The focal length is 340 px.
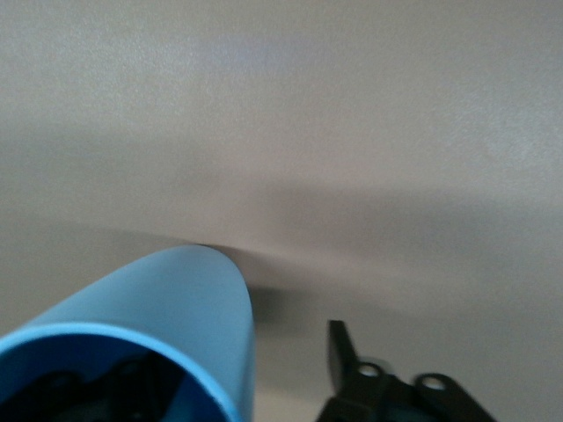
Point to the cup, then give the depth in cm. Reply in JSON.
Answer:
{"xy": [158, 334], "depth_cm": 8.0}

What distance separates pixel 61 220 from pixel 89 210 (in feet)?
0.056

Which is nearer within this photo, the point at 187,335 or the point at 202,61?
the point at 187,335

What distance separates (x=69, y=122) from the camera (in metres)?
0.170

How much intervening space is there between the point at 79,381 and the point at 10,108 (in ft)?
0.466

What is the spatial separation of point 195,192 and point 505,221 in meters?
0.161

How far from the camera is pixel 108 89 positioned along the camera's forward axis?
0.166m

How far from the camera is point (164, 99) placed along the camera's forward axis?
167mm

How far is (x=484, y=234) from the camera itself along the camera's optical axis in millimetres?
176

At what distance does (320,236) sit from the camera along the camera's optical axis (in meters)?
0.178

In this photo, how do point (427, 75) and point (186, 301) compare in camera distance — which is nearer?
point (186, 301)

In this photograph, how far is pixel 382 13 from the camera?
0.156m

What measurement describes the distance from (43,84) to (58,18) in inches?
1.27

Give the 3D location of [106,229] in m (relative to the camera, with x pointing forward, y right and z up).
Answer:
(0.181, -0.094, -0.009)

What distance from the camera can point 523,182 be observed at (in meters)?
0.170

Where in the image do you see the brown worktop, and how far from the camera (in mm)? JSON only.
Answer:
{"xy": [352, 132], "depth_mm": 168}

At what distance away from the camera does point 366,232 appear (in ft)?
0.582

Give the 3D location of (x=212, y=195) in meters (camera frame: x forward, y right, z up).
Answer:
(0.176, -0.037, 0.009)

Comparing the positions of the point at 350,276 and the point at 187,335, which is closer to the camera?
the point at 187,335
